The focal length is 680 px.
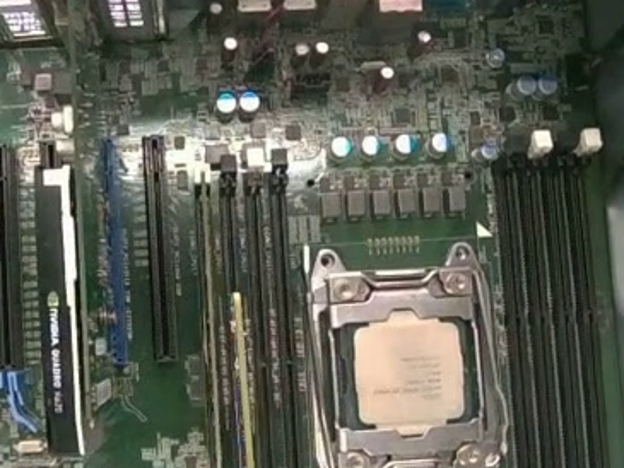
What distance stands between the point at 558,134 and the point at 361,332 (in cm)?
11.1

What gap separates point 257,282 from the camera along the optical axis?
0.273 meters

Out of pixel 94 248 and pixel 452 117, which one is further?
pixel 452 117

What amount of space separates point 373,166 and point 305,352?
0.082 metres

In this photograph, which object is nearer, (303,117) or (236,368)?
(236,368)

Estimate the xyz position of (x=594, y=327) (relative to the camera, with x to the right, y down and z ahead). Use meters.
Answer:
(0.115, 0.039, 0.293)

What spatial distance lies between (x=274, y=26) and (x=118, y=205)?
98 millimetres

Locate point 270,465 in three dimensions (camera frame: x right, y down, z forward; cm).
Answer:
(-1.6, 9.2, 26.3)

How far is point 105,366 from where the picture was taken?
221mm

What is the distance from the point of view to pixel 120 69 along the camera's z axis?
280 millimetres

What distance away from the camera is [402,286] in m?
0.281

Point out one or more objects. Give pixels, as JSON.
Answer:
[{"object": "ram", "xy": [248, 407]}]

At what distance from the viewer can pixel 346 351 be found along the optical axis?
274 millimetres

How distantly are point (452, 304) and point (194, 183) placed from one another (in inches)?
4.53

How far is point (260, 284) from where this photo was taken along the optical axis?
27.3cm

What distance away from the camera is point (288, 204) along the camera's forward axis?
282 mm

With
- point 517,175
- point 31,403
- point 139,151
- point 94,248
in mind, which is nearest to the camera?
point 94,248

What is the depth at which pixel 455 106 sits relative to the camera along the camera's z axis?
11.85 inches
